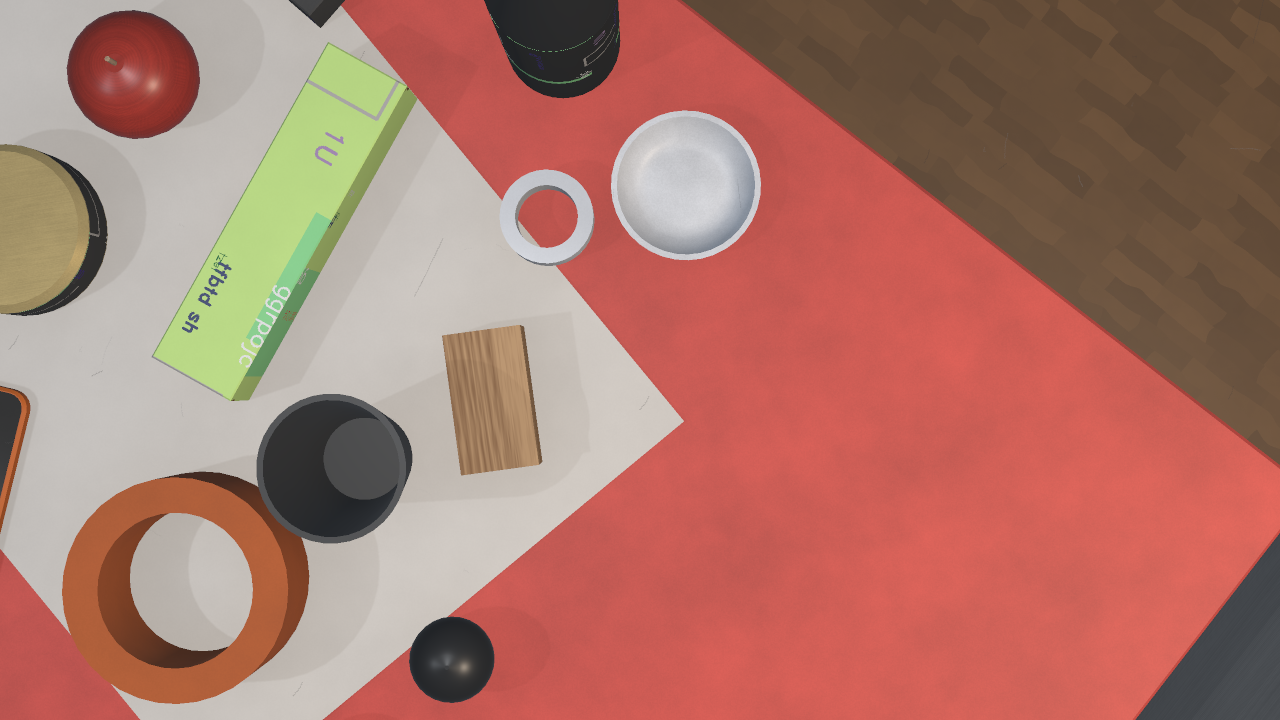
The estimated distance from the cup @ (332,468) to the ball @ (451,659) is 0.12m.
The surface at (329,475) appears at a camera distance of 0.80m.
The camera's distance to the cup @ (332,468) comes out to 0.80m.
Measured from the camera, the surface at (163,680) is 0.75m away.
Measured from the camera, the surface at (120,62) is 0.75m away.
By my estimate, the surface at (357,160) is 0.77m from the camera.
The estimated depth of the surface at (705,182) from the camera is 0.80m.
